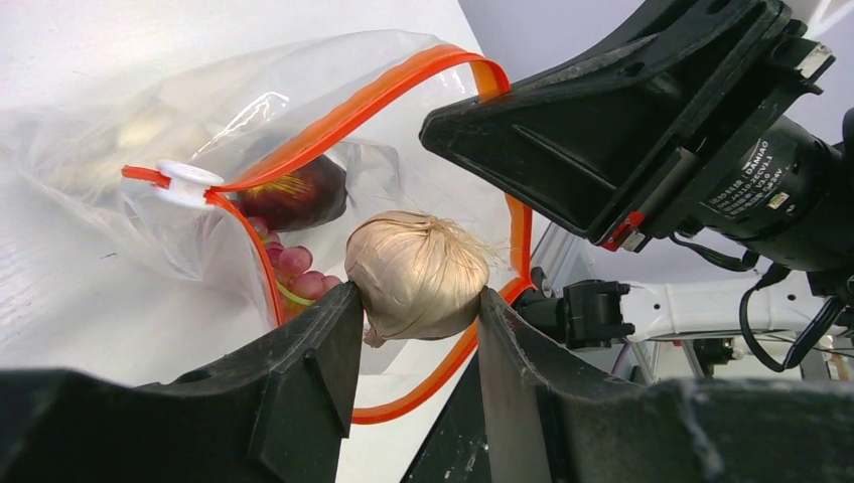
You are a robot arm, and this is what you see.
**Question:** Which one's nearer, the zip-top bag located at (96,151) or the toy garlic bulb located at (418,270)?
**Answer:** The toy garlic bulb

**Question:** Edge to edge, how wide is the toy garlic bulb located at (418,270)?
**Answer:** Roughly 4.4 cm

